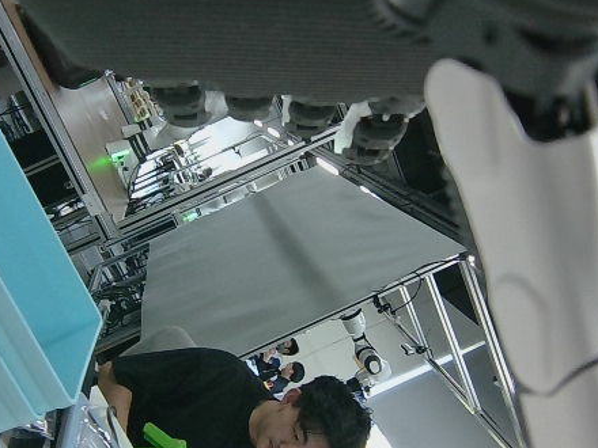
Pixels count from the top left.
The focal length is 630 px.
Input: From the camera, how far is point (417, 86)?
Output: roughly 0.096 m
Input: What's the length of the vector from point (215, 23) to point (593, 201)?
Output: roughly 0.057 m
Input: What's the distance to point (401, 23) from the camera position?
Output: roughly 0.081 m
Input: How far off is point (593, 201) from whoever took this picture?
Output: roughly 0.090 m
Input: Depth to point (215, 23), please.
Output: roughly 0.084 m
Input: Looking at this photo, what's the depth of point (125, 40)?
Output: roughly 0.089 m
